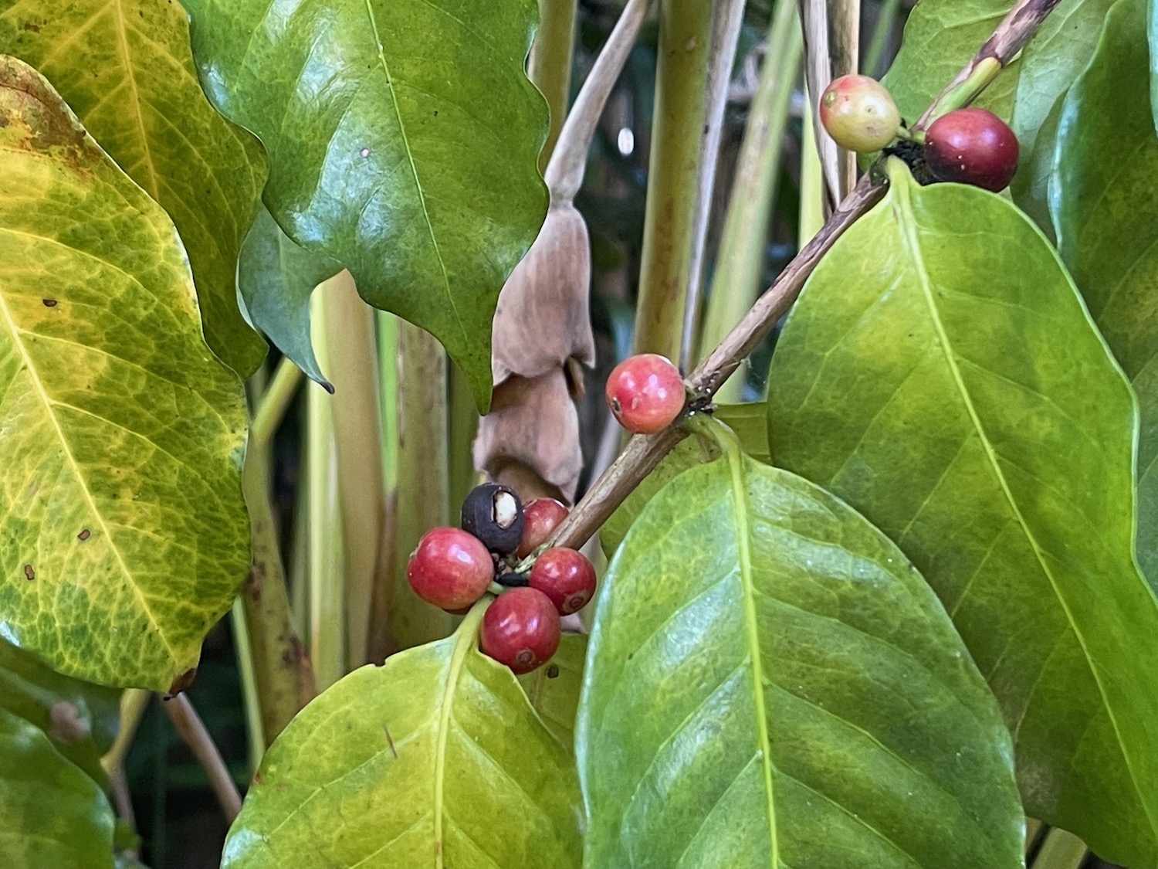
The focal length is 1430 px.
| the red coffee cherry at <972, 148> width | 1.4 cm |
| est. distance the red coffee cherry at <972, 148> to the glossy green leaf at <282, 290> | 12.0 cm |
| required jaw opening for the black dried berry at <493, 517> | 1.0 cm |
